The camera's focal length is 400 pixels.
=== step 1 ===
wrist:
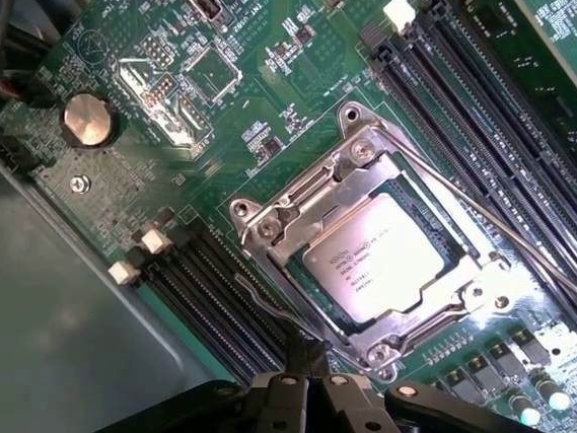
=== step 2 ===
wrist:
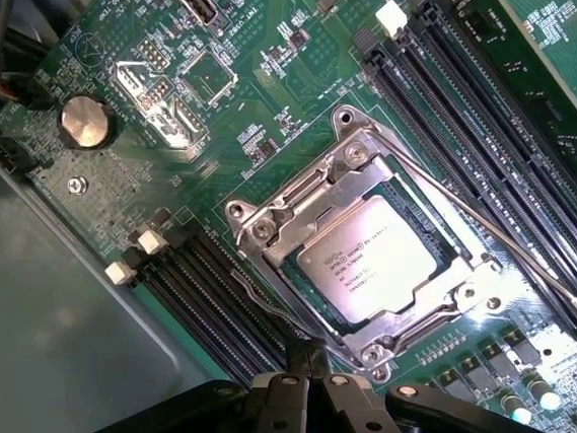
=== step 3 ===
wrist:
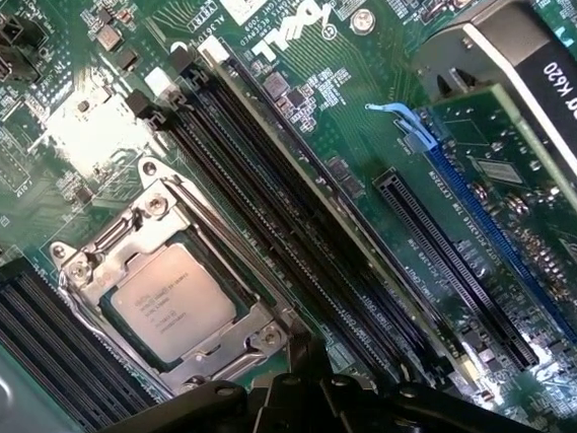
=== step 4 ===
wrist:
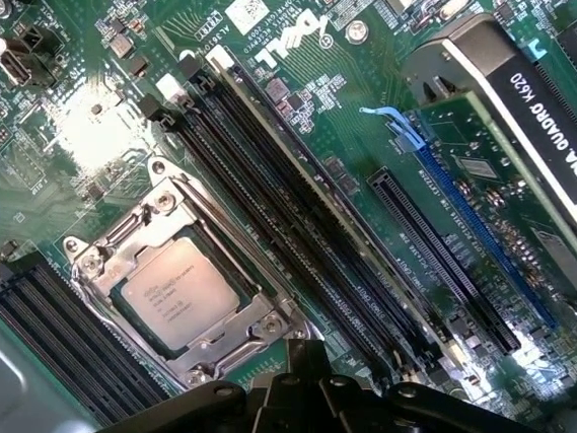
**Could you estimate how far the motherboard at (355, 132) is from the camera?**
About 15.8 centimeters.

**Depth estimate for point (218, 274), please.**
About 16.7 centimeters.

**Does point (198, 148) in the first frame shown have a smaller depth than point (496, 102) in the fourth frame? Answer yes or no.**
No.

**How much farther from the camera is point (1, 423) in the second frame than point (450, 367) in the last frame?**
3.6 centimeters.

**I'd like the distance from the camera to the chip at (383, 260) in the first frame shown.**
About 15.4 centimeters.

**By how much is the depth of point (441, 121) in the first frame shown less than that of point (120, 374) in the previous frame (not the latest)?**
3.1 centimeters.

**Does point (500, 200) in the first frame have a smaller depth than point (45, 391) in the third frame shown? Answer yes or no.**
Yes.

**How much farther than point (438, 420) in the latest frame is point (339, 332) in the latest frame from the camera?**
About 8.5 centimeters.

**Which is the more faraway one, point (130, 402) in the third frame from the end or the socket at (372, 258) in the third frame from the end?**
Point (130, 402) in the third frame from the end.

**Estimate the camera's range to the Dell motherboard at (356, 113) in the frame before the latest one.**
About 14.5 centimeters.

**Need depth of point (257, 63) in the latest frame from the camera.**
About 15.5 centimeters.

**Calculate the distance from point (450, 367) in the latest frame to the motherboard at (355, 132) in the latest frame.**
About 10.0 centimeters.

